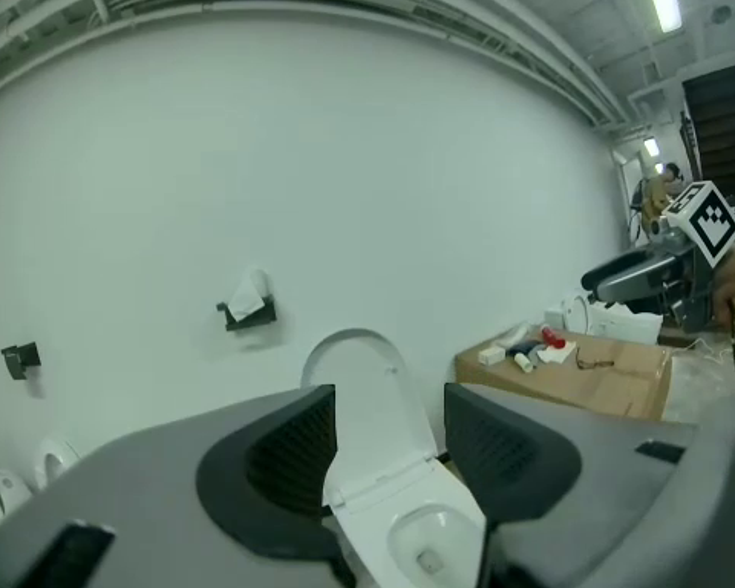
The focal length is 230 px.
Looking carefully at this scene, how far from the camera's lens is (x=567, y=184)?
1453 mm

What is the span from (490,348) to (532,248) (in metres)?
0.795

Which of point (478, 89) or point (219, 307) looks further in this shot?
point (478, 89)

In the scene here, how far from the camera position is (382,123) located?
35.62 inches

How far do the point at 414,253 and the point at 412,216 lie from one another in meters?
0.168

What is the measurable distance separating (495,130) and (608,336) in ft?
6.240

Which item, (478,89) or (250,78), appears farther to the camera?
(478,89)

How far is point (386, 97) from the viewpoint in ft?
2.958

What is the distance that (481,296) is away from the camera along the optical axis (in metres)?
1.139

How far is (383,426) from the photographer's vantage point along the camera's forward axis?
0.743 metres

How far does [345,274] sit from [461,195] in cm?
73.4

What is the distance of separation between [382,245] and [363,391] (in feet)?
1.853

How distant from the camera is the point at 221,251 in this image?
75.8 cm

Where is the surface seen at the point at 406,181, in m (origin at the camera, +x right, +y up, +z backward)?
(0.170, 0.511, -0.960)

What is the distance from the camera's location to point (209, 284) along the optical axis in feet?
2.471

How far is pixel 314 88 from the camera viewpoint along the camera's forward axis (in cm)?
79.7

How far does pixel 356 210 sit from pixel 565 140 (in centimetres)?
234.1

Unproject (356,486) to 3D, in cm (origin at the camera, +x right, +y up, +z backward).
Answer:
(-5.3, -63.2, -65.1)

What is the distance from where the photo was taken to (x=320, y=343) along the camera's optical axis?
0.685 metres

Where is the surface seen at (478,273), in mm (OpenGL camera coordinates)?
(582, 104, -1121)

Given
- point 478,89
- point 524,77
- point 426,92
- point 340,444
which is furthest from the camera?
point 524,77

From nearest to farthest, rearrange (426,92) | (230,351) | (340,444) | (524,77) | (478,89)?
(340,444)
(230,351)
(426,92)
(478,89)
(524,77)

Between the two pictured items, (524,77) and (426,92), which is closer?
(426,92)
